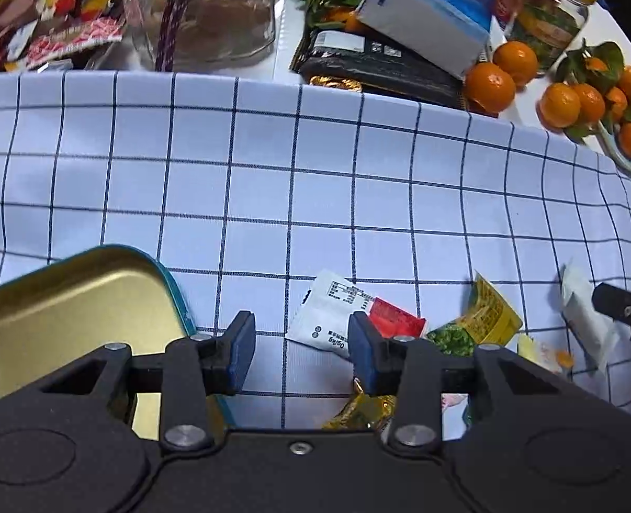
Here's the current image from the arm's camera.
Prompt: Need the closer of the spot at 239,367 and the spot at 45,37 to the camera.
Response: The spot at 239,367

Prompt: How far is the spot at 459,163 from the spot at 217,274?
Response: 18.8 cm

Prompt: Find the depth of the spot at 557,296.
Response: 25.6 cm

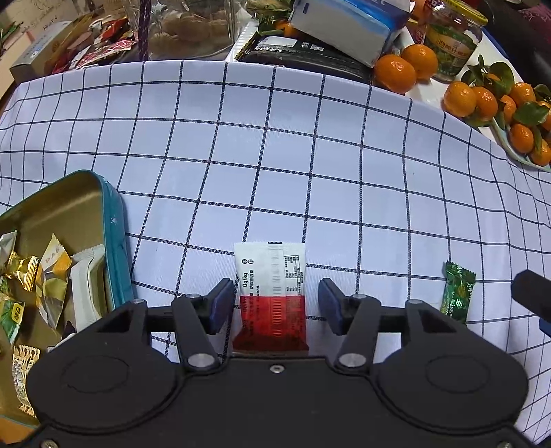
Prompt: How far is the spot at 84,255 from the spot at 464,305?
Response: 29.1 cm

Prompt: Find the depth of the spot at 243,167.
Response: 20.1 cm

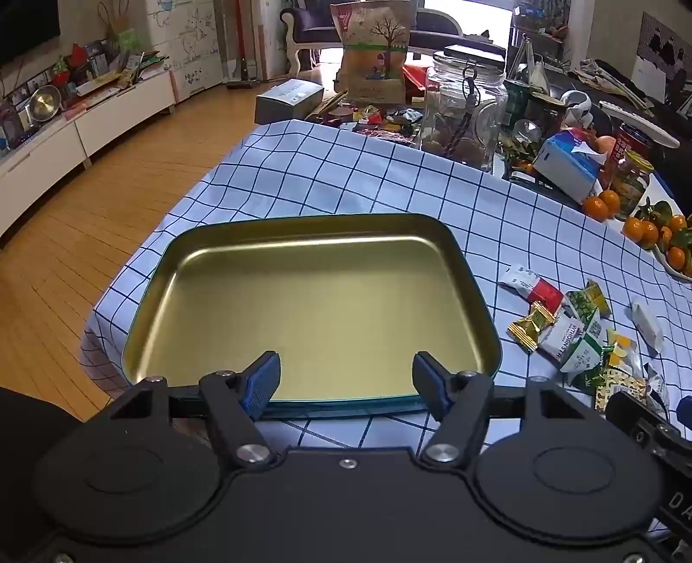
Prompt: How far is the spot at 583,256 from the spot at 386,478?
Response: 44.3 cm

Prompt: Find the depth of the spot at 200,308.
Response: 29.6 cm

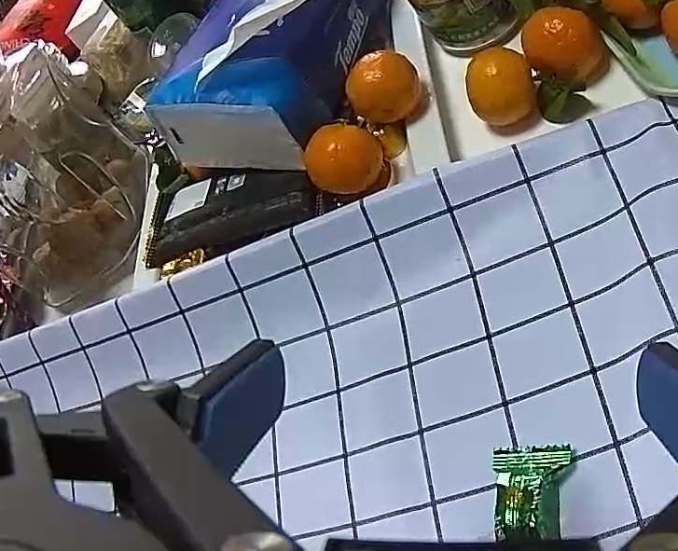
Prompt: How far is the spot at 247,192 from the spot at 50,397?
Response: 19.8 cm

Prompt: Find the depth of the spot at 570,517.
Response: 26.0 cm

